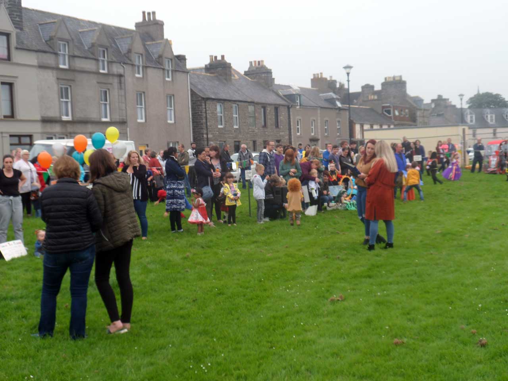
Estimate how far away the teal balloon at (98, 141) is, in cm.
1207.8
